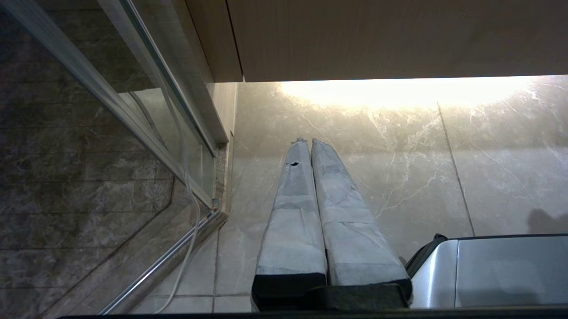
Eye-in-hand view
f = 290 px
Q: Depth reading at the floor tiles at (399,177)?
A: About 66.4 cm from the camera.
